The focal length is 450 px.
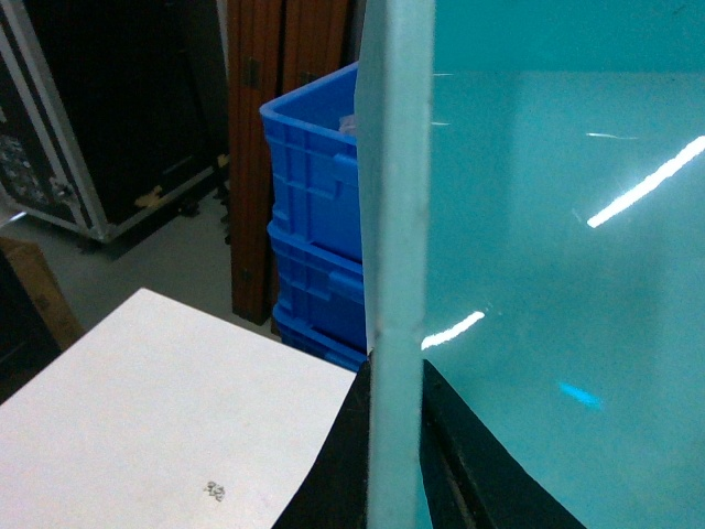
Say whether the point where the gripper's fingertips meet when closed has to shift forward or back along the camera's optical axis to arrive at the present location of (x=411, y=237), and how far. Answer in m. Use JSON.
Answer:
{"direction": "back", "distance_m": 0.036}

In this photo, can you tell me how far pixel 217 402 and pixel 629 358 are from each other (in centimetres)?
40.9

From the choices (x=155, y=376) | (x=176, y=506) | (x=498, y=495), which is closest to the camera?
(x=498, y=495)

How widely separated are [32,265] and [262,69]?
68.5 centimetres

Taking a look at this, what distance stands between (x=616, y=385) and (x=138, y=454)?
1.388 ft

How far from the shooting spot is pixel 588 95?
0.525ft

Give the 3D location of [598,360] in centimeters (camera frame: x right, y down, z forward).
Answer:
(8.5, 3.1, 16.1)

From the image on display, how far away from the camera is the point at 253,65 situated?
44.73 inches

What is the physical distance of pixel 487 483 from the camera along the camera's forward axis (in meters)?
0.066

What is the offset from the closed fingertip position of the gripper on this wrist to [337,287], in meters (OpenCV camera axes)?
(-0.047, -0.004, 0.613)

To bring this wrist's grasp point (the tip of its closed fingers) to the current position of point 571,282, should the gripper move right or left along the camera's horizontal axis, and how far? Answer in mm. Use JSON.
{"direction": "right", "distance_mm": 67}

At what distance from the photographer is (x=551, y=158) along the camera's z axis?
159 millimetres

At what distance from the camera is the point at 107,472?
0.411m

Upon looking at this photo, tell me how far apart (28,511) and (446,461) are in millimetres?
462

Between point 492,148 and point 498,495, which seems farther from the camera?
point 492,148

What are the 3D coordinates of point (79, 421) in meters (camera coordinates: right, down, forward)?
(-0.282, 0.147, 0.447)

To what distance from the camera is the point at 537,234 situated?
0.527 ft

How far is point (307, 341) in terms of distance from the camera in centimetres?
91.9

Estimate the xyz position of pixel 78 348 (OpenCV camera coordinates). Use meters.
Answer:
(-0.326, 0.085, 0.516)

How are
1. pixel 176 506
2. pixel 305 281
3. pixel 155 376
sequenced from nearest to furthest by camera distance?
pixel 176 506 < pixel 155 376 < pixel 305 281

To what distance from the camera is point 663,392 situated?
16.1cm

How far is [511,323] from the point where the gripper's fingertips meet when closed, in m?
0.074

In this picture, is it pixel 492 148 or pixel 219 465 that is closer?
pixel 492 148

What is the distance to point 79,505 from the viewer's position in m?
0.389

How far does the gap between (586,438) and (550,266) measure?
62mm

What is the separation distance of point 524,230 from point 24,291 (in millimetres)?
899
